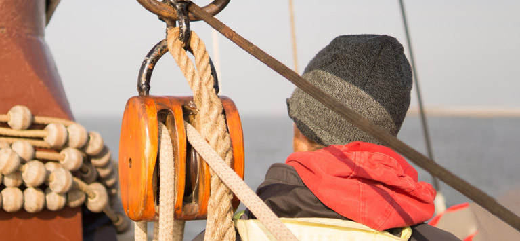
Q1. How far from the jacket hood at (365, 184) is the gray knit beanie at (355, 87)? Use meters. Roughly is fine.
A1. 0.24 m

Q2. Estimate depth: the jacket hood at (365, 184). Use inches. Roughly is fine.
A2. 54 in

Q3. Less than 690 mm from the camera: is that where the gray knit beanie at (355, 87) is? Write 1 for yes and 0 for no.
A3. 0

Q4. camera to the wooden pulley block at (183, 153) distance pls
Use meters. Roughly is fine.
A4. 1.28 m

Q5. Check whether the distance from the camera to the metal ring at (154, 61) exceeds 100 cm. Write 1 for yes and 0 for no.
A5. 1

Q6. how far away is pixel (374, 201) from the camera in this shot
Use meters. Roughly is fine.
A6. 1.37 m

